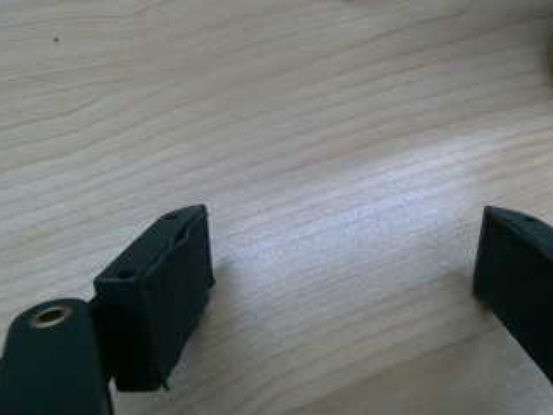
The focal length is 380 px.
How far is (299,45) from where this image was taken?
152 mm

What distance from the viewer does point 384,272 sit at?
10.4cm

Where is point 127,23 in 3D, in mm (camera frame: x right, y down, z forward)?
(-64, -79, 166)

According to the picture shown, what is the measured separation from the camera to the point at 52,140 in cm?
13.6

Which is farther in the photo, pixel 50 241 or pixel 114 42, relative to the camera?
pixel 114 42

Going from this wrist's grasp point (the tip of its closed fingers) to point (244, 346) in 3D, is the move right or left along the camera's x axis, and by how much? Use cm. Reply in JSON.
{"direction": "left", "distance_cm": 2.7}

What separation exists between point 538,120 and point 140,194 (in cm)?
13.9

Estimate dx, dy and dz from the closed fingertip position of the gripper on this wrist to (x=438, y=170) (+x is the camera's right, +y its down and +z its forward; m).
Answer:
(0.034, -0.020, 0.007)

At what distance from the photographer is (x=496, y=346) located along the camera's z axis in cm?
9.2

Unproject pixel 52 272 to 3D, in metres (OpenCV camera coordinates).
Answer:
(-0.064, 0.019, 0.112)

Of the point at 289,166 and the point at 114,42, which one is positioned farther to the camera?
the point at 114,42

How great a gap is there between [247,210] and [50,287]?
59 millimetres

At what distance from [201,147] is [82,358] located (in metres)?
0.088

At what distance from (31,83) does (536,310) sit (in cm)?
17.9

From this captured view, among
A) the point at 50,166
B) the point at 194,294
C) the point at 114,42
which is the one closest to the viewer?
the point at 194,294

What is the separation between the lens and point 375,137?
0.127m

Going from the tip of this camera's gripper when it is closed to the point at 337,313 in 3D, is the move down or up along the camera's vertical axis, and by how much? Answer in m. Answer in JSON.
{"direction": "down", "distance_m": 0.021}

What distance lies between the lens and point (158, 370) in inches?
2.59

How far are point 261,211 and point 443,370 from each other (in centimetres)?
6.6

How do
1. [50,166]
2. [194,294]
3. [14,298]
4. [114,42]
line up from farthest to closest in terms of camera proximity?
[114,42] > [50,166] > [14,298] > [194,294]

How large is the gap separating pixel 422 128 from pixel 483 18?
7.1cm

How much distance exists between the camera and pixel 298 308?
101mm

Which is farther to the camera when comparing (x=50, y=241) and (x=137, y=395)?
(x=50, y=241)

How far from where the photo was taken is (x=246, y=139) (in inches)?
5.15

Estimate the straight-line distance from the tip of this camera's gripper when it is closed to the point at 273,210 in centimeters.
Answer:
2.1

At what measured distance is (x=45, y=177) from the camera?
0.422 ft

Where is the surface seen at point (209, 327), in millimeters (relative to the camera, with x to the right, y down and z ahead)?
(-17, 32, 101)
